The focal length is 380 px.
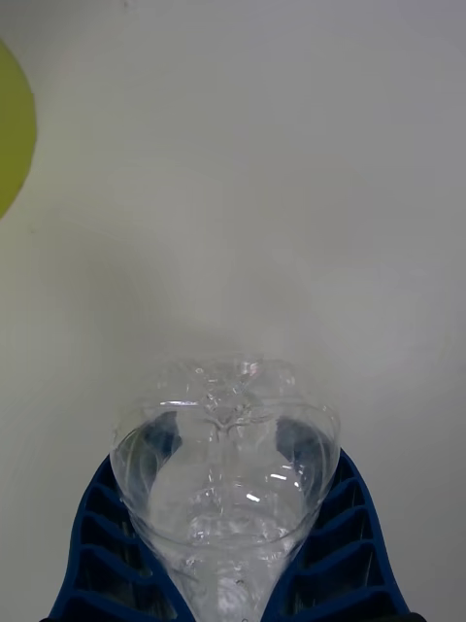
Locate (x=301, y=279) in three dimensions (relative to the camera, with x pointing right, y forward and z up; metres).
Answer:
(0.037, 0.204, 0.018)

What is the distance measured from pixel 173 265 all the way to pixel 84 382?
0.084 metres

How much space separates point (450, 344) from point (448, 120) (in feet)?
0.383

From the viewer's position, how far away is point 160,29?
0.218 metres

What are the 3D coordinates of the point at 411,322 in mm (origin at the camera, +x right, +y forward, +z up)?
(93, 197, -5)

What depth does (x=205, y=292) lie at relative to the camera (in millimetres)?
210

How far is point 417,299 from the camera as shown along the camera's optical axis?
0.644 feet

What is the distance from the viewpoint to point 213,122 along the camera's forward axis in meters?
0.212

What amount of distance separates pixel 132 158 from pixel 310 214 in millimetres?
106

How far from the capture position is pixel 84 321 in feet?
0.716

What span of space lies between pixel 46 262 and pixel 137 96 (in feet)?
0.360

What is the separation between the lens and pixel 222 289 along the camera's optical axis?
0.209 meters

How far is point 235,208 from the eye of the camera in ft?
0.687

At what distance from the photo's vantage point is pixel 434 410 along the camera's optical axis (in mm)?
194

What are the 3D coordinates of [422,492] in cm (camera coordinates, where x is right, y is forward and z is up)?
(9.8, 19.4, -9.2)

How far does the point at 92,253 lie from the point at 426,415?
20.1 cm

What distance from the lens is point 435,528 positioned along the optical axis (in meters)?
0.193
